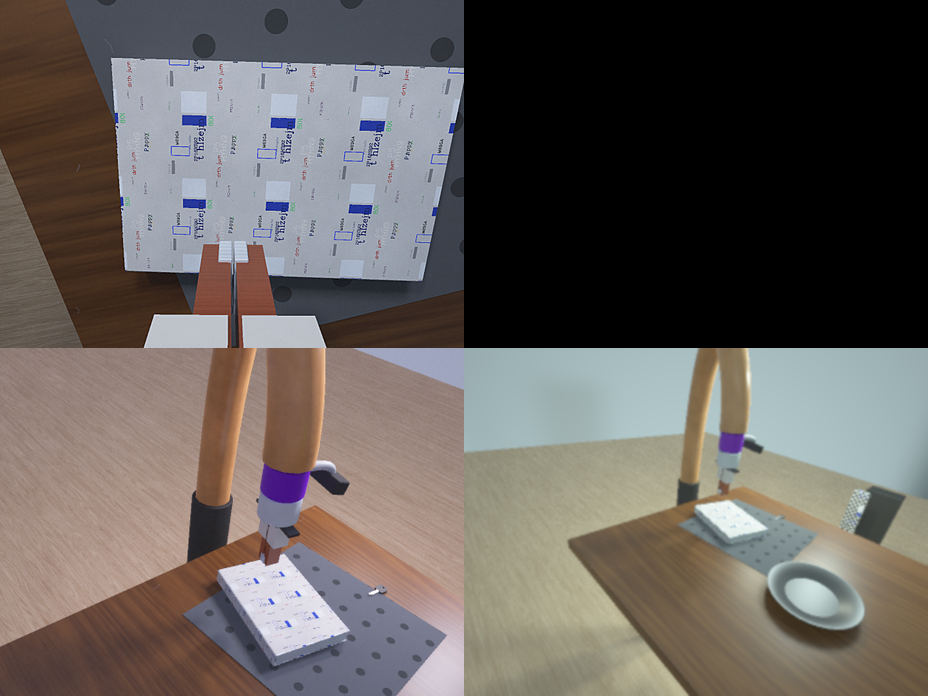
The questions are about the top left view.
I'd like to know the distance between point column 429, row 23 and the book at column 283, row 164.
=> Approx. 0.125 metres.
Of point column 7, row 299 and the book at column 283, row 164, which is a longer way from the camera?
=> Point column 7, row 299.
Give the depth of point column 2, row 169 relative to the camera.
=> Approx. 1.191 metres.
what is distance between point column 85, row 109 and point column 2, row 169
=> Approx. 1.216 metres.
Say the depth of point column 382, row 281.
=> Approx. 0.250 metres.
